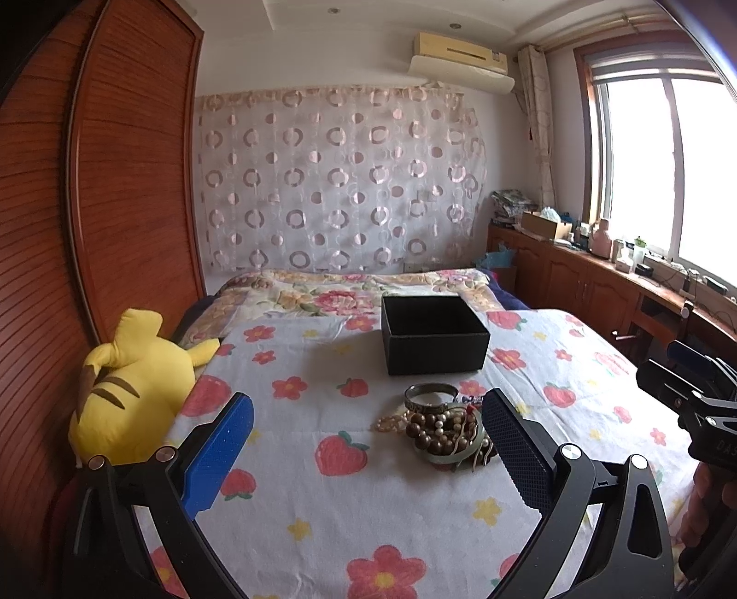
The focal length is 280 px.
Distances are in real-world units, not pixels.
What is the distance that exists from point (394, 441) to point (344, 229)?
2029mm

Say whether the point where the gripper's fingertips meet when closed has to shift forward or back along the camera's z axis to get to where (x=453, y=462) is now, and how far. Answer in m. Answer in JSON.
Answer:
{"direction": "forward", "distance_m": 0.085}

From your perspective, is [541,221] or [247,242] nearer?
[541,221]

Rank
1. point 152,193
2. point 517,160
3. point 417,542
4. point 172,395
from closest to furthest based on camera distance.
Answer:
1. point 417,542
2. point 172,395
3. point 152,193
4. point 517,160

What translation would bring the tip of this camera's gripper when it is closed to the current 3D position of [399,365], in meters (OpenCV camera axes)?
(0.039, 0.028, 0.211)

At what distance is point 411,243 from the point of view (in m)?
2.232

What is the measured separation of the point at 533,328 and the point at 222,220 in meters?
2.199

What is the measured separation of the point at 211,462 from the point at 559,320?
0.607 m

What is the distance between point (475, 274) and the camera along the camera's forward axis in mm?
1492

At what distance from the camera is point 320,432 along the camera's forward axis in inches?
10.47

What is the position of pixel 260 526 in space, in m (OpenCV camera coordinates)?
(-0.084, 0.168, 0.164)

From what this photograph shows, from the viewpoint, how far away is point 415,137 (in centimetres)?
185.8

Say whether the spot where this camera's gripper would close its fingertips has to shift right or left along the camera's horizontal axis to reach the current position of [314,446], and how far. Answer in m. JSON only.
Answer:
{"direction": "left", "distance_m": 0.051}

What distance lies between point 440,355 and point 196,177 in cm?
229.7

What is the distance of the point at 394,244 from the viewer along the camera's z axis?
222.3 centimetres

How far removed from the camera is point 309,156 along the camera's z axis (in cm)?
184.1

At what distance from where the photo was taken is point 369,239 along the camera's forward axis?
218.2 centimetres

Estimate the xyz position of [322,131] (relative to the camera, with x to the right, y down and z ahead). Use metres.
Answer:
(-0.336, -1.350, 1.769)

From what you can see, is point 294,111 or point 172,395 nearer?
point 172,395

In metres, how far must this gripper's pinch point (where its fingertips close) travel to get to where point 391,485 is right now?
0.139

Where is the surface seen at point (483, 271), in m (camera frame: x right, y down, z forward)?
(0.673, -0.242, 1.539)

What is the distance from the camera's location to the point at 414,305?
44.0cm

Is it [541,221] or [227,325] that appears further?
[541,221]

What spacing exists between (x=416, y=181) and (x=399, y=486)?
7.156ft

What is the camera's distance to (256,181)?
1.856m

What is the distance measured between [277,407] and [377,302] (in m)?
0.969

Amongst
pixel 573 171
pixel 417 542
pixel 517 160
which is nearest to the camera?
pixel 417 542
